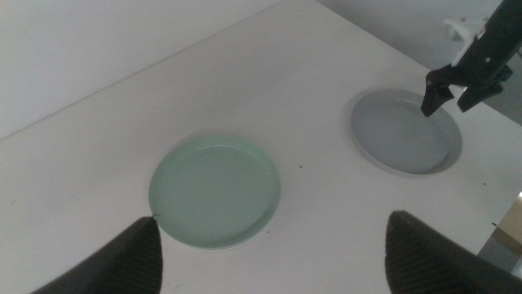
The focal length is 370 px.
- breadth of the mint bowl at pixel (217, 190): 0.19 meters.
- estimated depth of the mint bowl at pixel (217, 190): 0.55 meters.
